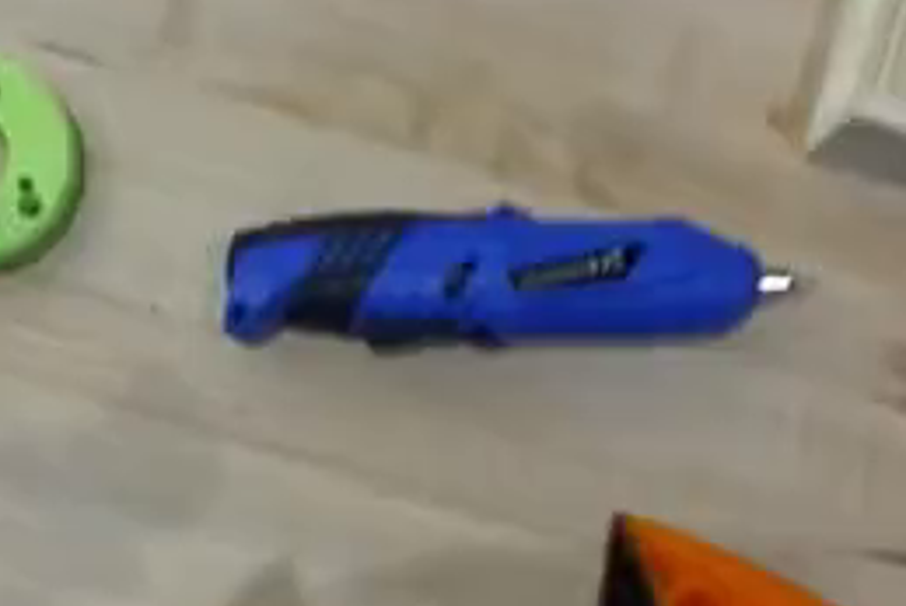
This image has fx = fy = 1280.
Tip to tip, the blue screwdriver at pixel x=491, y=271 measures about 201 millimetres.
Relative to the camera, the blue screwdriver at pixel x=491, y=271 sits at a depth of 477 millimetres.
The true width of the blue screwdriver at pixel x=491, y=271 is 51 millimetres.
